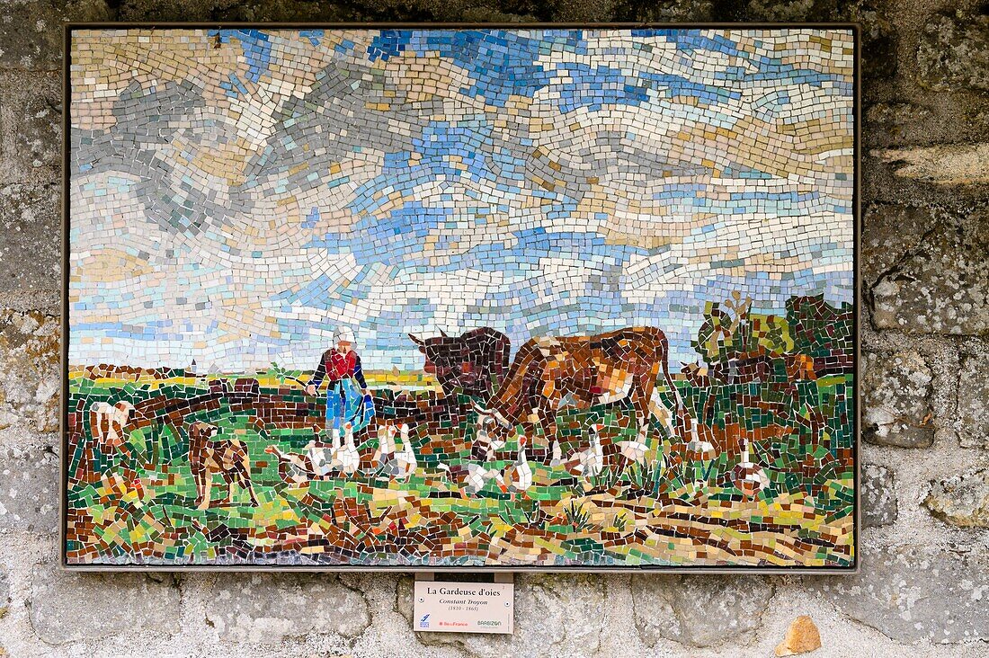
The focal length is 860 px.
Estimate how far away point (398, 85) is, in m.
1.308
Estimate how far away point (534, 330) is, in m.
1.301
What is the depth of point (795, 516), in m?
1.302
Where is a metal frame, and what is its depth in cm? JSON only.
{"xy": [521, 28], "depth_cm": 130.0}
